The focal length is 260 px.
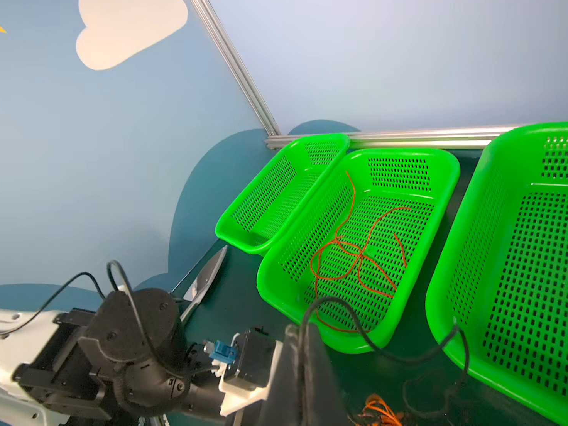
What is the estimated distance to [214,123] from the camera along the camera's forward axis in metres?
0.855

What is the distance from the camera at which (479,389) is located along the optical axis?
314mm

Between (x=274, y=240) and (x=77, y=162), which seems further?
(x=77, y=162)

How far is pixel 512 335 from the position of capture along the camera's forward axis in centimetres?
32.4

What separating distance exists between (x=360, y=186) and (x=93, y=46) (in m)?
0.733

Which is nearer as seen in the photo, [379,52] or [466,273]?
[466,273]

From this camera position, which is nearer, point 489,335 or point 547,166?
point 489,335

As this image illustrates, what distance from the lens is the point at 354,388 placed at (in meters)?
0.385

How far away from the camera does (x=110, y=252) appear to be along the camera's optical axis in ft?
2.428

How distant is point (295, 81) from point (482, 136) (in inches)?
19.67

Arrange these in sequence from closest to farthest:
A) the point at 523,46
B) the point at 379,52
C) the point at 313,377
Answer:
the point at 313,377, the point at 523,46, the point at 379,52

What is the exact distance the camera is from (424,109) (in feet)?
1.812

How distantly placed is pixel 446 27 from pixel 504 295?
1.374 feet

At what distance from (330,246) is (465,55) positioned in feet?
1.393

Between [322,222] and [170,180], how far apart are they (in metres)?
0.493

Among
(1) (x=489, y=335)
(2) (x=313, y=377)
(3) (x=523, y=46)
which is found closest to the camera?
(2) (x=313, y=377)

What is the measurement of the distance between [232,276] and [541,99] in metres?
0.716

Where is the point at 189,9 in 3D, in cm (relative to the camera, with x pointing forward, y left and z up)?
(74.9, 28.0, 56.7)

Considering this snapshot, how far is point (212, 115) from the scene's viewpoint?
846mm

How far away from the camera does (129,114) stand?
0.708 meters

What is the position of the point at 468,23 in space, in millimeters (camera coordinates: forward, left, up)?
(403, -310, 296)

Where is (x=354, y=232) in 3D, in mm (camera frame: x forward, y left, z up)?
(573, -159, -37)

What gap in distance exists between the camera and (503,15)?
368 mm
